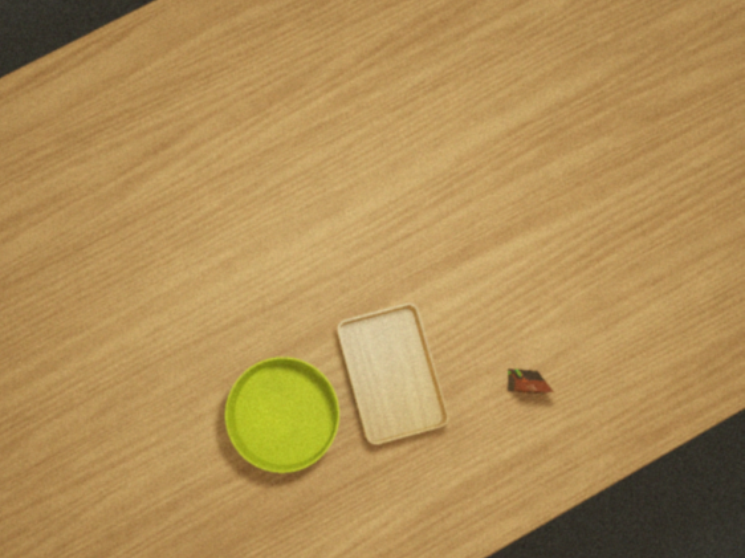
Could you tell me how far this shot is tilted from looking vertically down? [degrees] 11
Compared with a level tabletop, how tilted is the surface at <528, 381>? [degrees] 68
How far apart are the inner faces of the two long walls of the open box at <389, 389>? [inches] 4.2
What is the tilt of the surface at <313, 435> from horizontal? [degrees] 0
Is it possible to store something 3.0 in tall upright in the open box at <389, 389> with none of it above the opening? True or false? false
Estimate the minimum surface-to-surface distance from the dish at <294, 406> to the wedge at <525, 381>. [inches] 9.1
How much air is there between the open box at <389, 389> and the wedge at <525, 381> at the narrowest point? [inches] 3.7
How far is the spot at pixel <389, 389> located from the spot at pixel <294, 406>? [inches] 5.1
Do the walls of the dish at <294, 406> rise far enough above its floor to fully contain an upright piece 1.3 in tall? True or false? true
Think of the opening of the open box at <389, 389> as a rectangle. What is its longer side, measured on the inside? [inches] 6.4
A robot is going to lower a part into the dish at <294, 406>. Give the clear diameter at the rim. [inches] 5.6
